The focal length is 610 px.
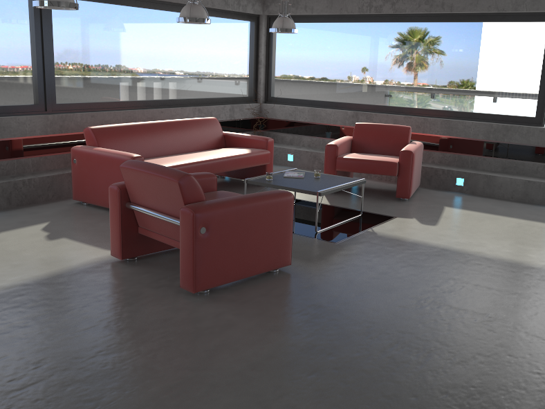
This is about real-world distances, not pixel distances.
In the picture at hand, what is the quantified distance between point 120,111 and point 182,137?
95 centimetres

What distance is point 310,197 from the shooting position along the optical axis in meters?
7.94

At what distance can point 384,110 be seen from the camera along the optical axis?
31.6 feet

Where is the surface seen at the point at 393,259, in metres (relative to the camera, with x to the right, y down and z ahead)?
(1.09, 0.50, 5.49)

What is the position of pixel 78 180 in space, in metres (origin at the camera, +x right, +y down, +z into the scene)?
(-2.21, -0.27, 7.04)

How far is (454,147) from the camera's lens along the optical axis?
8940 mm

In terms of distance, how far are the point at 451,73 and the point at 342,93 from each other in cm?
184

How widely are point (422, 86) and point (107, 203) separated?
5098 mm

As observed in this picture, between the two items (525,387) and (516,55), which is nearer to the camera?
(525,387)

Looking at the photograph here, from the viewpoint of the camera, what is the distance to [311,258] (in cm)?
546

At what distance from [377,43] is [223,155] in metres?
3.48

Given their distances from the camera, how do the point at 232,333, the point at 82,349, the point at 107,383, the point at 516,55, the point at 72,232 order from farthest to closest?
the point at 516,55 → the point at 72,232 → the point at 232,333 → the point at 82,349 → the point at 107,383

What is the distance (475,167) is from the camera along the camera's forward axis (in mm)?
8815

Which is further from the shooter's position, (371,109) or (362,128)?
(371,109)

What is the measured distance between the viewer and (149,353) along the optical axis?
360 cm

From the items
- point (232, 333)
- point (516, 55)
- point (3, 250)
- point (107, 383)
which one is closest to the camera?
point (107, 383)

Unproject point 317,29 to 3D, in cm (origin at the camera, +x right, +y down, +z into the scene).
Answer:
(75, -289, 1016)

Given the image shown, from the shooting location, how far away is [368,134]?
8.68 metres

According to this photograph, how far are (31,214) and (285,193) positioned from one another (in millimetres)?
3162

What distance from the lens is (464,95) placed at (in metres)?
8.93

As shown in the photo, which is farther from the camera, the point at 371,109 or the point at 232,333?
the point at 371,109

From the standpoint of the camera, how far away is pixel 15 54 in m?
7.13

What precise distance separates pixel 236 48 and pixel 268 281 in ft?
20.9
